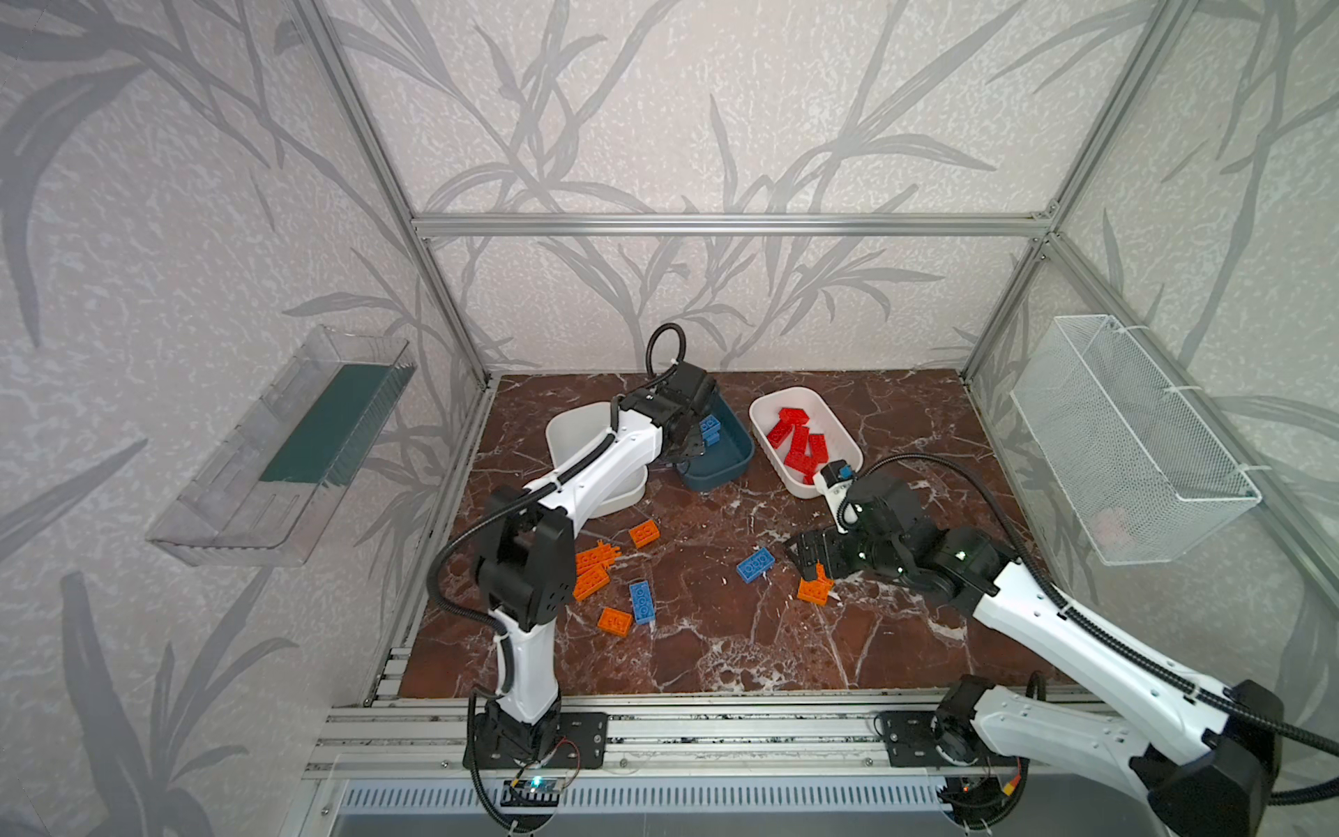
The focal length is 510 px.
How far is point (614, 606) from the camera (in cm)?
87.6
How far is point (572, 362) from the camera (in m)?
1.25
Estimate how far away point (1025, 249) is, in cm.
101.8
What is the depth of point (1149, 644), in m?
0.79
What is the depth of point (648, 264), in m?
1.05
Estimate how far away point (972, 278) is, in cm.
108.2
